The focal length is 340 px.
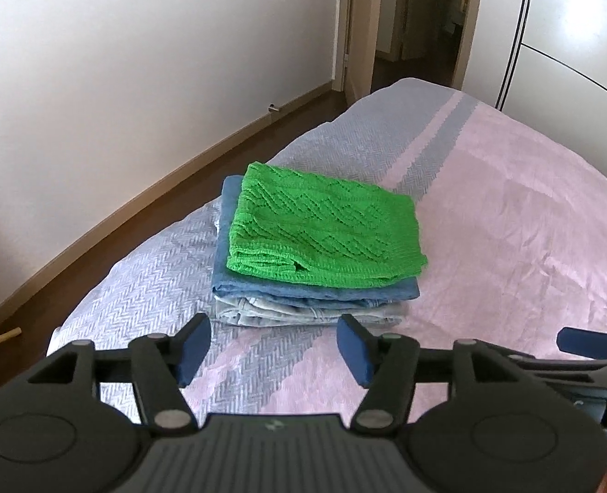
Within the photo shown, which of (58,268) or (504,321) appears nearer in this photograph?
(504,321)

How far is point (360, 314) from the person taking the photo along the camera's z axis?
1.537 ft

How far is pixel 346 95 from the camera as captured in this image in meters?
2.446

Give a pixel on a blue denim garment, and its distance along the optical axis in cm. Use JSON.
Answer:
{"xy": [313, 291], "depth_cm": 43.3}

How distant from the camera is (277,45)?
5.605 ft

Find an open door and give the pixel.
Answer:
[415,12]

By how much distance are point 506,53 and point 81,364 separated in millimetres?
2074

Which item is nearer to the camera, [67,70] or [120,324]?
[120,324]

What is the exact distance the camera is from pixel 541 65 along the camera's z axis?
130.5 cm

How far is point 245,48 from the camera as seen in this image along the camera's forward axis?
1.519 m

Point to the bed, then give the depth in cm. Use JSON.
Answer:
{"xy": [535, 238], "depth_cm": 65.1}

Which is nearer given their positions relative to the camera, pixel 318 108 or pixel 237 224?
pixel 237 224

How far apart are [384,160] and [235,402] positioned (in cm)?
59.1

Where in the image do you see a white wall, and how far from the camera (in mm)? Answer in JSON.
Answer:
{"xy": [96, 81], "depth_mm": 951}

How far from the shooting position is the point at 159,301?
0.461 m

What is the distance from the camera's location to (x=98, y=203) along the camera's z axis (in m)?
1.246

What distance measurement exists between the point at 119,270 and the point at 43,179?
0.850 meters

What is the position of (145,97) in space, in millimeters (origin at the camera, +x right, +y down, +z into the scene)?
(-643, -619, 1185)

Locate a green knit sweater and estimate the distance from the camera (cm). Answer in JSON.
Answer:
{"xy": [327, 229], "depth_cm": 46.1}

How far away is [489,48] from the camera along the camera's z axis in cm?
142.1

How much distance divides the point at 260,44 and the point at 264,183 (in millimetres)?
1509

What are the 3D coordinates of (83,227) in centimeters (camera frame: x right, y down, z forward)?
(-94.1, -7.9, 123.2)
